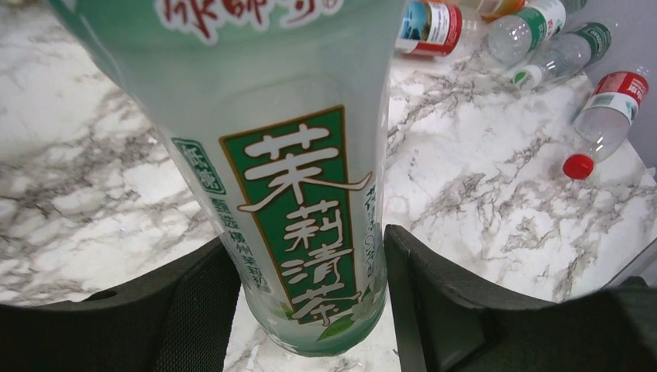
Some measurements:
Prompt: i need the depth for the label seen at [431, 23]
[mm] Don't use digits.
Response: Four hundred two millimetres.

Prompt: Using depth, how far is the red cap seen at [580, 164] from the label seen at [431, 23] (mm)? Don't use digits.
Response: Two hundred sixty-seven millimetres.

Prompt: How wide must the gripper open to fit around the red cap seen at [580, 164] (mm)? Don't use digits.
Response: Thirty-three millimetres.

